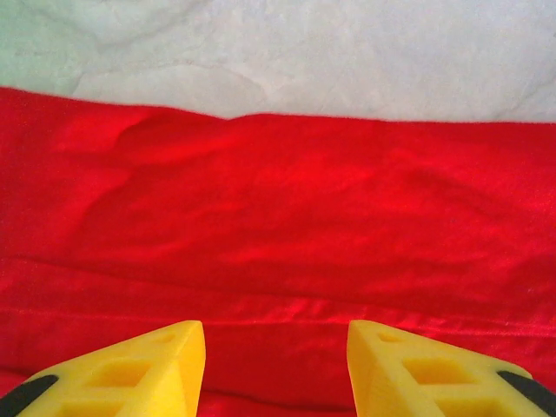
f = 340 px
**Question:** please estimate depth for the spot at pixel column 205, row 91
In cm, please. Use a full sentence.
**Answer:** Measured from the camera, the spot at pixel column 205, row 91 is 17.9 cm away.

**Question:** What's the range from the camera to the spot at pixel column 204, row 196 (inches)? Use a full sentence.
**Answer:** The spot at pixel column 204, row 196 is at a depth of 6.9 in.

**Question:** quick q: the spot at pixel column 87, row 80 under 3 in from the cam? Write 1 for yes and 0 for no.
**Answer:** 0

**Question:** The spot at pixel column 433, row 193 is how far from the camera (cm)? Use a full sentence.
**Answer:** Relative to the camera, the spot at pixel column 433, row 193 sits at a depth of 17.3 cm.

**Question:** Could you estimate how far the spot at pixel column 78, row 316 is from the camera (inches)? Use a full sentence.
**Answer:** The distance from the camera to the spot at pixel column 78, row 316 is 6.8 in.

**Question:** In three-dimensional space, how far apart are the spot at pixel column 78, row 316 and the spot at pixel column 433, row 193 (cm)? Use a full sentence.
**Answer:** Measured point to point, the spot at pixel column 78, row 316 and the spot at pixel column 433, row 193 are 19.2 cm apart.

